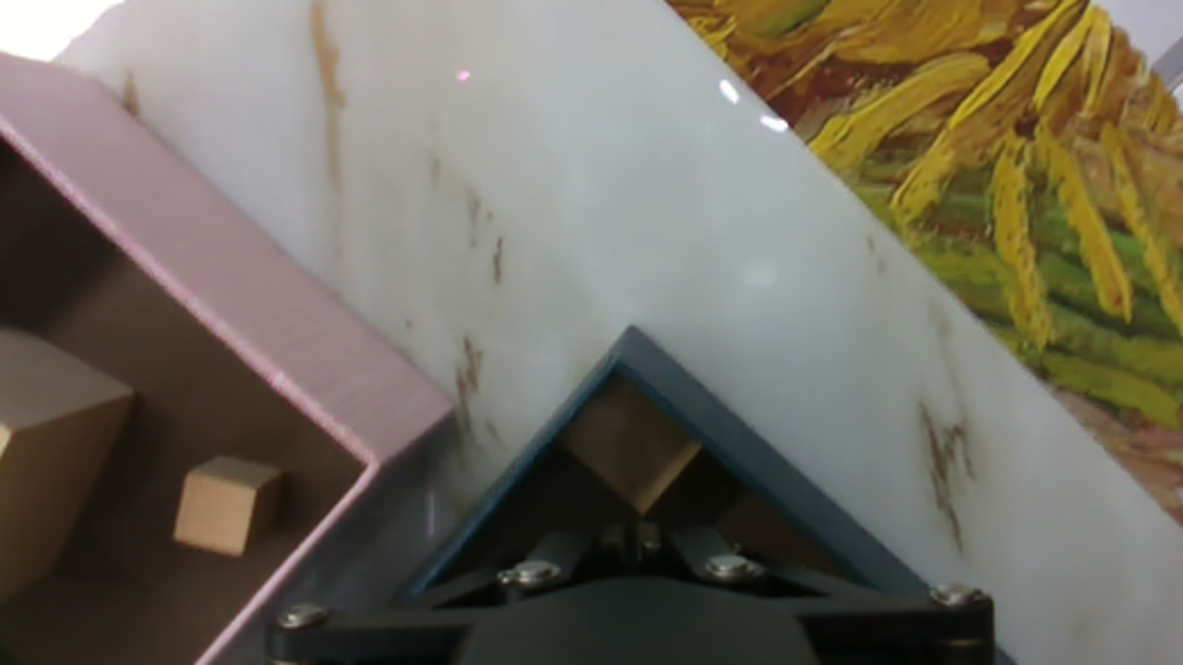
Q: Suppose something hits the pale wooden block at (x=19, y=407) on the side opposite the small wooden cube at (x=230, y=486). Does the pale wooden block at (x=19, y=407) move left or right in the image?
A: right
Q: After the small wooden cube at (x=230, y=486) and the pale wooden block at (x=19, y=407) trade places, the small wooden cube at (x=230, y=486) ends up on which side of where it started in the image, right or left?
A: left
